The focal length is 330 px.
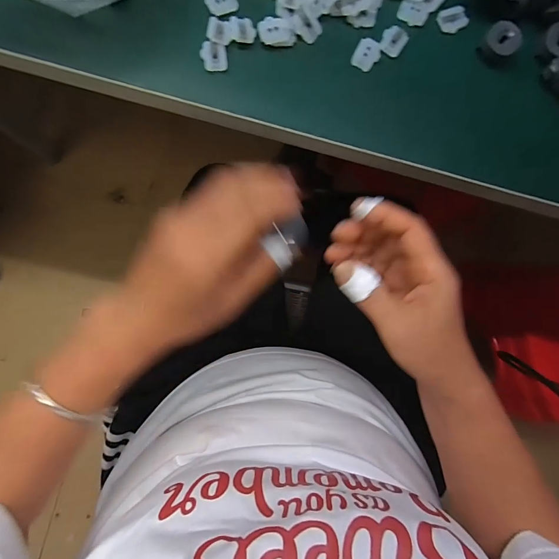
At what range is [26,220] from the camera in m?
1.011

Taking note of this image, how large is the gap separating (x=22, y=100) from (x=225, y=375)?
0.954 meters

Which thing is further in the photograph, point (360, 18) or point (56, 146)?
point (56, 146)

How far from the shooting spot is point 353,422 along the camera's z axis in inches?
12.87

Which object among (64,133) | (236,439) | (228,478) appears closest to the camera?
(228,478)

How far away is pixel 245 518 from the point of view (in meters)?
0.204

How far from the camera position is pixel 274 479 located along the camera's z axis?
9.34 inches

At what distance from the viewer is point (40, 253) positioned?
1083 millimetres

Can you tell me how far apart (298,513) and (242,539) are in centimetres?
3.9

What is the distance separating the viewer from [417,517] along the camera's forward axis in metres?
0.221

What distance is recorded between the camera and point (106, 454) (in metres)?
0.415

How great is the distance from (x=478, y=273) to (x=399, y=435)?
0.633m

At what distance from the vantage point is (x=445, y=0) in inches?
10.33

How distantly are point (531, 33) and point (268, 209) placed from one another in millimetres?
256

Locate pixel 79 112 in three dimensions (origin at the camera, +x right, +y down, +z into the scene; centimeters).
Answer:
(-57.9, -48.4, 96.8)

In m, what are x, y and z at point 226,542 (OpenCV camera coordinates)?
(-0.029, 0.143, 0.182)

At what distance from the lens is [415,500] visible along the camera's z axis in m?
0.251

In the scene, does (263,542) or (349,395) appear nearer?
(263,542)

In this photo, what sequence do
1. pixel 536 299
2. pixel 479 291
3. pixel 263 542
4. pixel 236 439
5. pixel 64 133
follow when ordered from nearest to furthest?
pixel 263 542, pixel 236 439, pixel 536 299, pixel 479 291, pixel 64 133

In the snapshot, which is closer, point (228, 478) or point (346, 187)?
point (228, 478)

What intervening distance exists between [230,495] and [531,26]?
1.347 ft

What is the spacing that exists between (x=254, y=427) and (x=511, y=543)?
0.725 feet

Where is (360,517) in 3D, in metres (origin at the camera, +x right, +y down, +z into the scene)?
(0.051, 0.148, 0.208)
